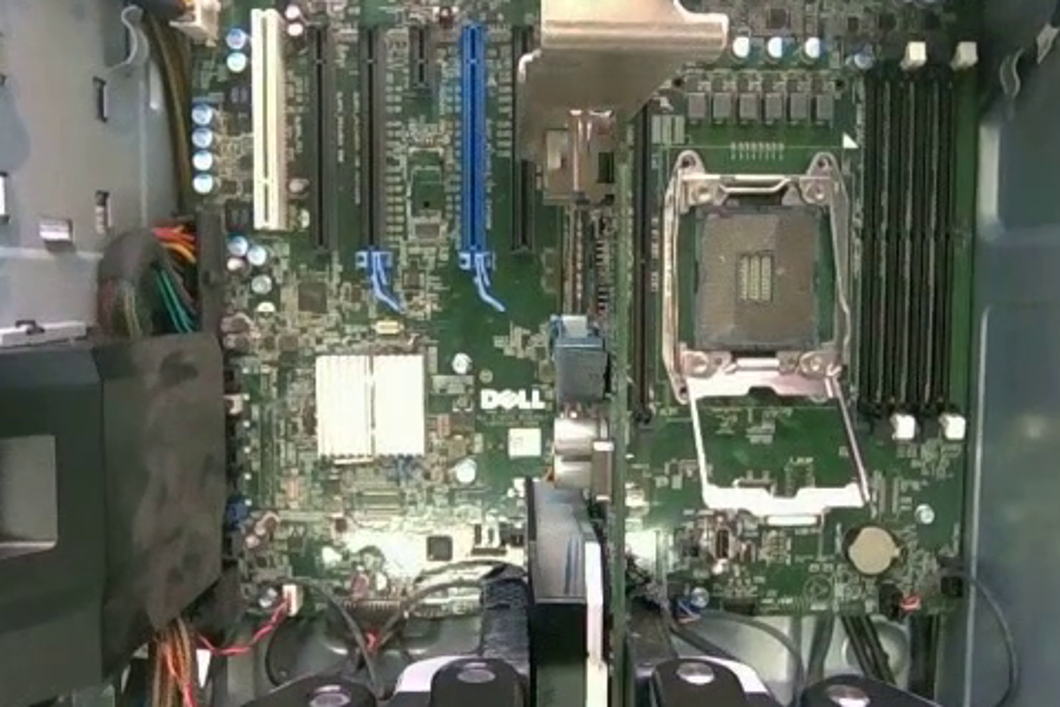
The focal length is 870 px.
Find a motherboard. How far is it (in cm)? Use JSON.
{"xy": [411, 261], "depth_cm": 35.7}
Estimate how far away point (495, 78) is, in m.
0.351
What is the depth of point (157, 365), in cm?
28.1
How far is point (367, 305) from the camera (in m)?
0.358
